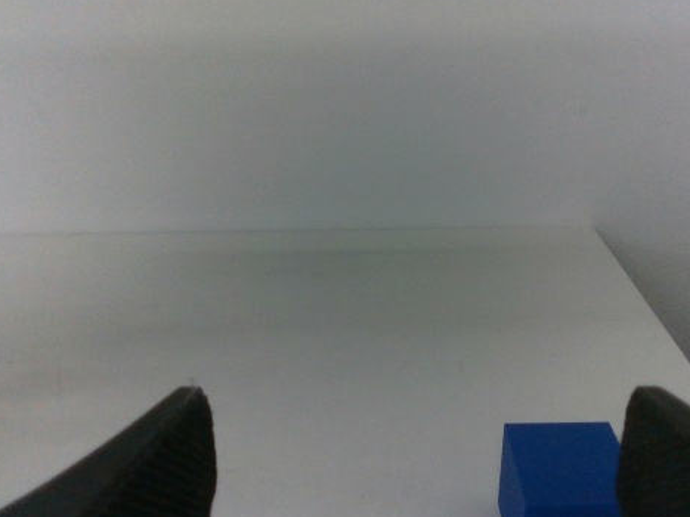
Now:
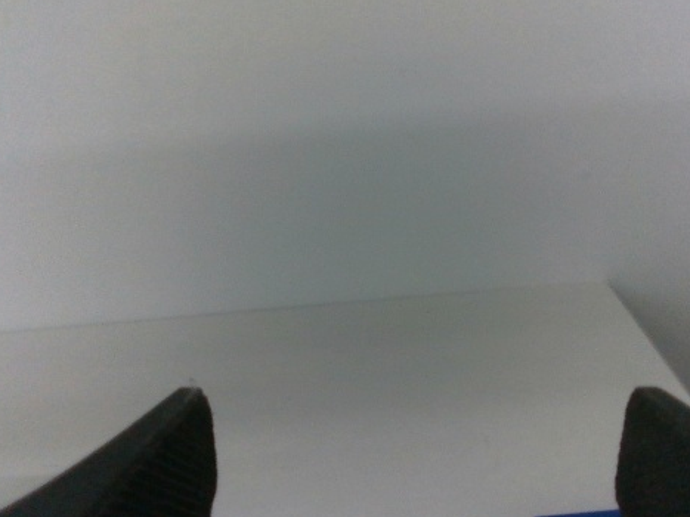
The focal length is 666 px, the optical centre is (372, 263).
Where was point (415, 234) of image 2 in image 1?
[403, 160]
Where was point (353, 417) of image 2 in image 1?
[329, 333]
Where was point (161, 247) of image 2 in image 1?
[137, 157]
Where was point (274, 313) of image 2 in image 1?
[251, 235]
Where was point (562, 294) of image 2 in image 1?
[548, 232]
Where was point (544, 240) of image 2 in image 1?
[534, 175]
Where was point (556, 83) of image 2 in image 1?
[559, 7]
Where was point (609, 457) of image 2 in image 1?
[589, 379]
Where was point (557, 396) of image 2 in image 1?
[539, 323]
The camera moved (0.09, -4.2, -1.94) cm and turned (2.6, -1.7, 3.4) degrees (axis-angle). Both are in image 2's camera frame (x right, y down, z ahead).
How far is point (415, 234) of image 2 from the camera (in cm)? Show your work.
Same point in image 1: (403, 160)
Lens distortion: small
Without the rotation = (403, 160) rotated by (-2.6, 1.7, -3.4) degrees = (417, 188)
Parallax in y = 188 - 234 = -46 px
Pixels from centre = 188 - 263 = -75 px
Depth = (focal length * move down - pixels from centre * move ahead) / parallax = (666 * (-4.2) - (-75) * (-1.94)) / (-46) = (-2797.2 - 145.5) / (-46) = -2942.7 / (-46) = 64.0 cm
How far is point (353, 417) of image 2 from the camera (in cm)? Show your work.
Same point in image 1: (329, 333)
Lens distortion: small
Without the rotation = (329, 333) rotated by (-2.6, 1.7, -3.4) degrees = (354, 365)
Parallax in y = 365 - 417 = -52 px
Pixels from centre = 365 - 263 = 102 px
Depth = (focal length * move down - pixels from centre * move ahead) / parallax = (666 * (-4.2) - 102 * (-1.94)) / (-52) = (-2797.2 - (-197.88)) / (-52) = -2599.32 / (-52) = 50.0 cm
